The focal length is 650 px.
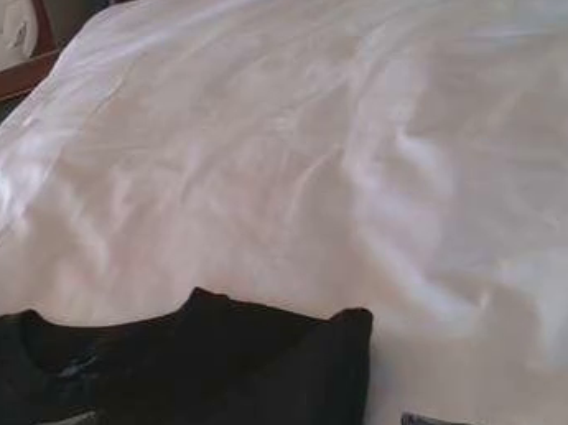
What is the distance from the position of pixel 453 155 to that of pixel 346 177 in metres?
0.089

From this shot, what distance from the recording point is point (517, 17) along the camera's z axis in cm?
70.5

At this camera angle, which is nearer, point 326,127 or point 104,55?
point 326,127

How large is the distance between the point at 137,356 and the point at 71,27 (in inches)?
112.51

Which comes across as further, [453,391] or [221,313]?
[221,313]

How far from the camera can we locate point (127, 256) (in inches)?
22.71

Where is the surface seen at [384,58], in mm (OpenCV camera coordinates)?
(105, -164, 725)

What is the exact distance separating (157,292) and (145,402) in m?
0.120

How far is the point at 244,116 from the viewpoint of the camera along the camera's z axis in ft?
2.467

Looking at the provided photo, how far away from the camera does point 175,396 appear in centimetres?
41.1

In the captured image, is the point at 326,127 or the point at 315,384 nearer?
the point at 315,384

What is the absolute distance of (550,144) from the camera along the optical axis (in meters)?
0.519

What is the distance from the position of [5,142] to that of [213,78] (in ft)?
1.227

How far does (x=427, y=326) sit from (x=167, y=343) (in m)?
0.180

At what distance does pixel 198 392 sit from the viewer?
1.341 feet

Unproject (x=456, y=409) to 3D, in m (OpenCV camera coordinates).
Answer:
(0.091, 0.105, 0.343)

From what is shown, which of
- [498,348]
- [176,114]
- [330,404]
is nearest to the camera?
[330,404]

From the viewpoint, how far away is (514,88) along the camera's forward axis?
59.7 centimetres

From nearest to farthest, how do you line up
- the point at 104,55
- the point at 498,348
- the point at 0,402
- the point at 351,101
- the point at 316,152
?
1. the point at 498,348
2. the point at 0,402
3. the point at 316,152
4. the point at 351,101
5. the point at 104,55

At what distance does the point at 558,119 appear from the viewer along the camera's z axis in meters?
0.541

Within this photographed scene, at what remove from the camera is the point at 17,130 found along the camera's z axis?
1.035m

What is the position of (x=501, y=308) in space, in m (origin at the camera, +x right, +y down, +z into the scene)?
(0.131, 0.059, 0.400)

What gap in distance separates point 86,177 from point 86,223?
0.110 m
